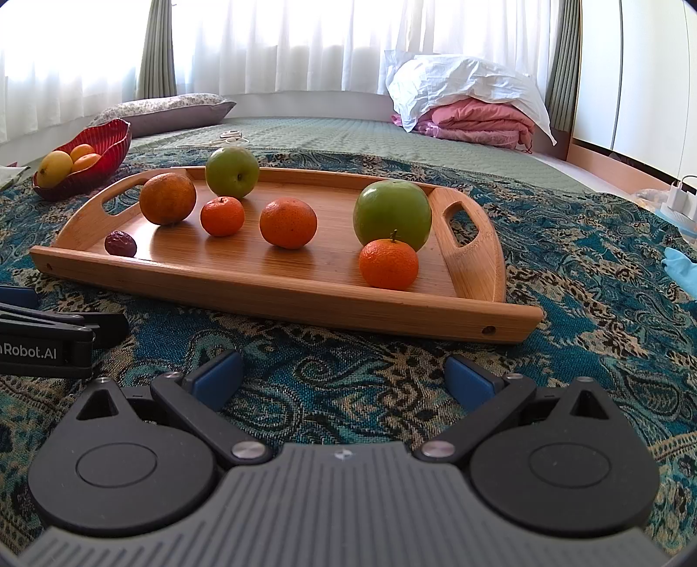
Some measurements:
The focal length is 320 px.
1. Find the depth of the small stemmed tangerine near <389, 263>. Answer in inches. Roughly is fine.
Close to 7 in.
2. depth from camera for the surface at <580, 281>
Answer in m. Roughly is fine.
The surface at <580, 281> sits about 0.24 m away.
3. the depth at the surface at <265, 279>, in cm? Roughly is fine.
Estimated at 17 cm.
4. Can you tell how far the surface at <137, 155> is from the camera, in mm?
It's 602 mm away.
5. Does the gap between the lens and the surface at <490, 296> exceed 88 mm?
yes
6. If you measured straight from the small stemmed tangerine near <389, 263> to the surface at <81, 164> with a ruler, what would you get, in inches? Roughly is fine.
Somewhere around 21 in.
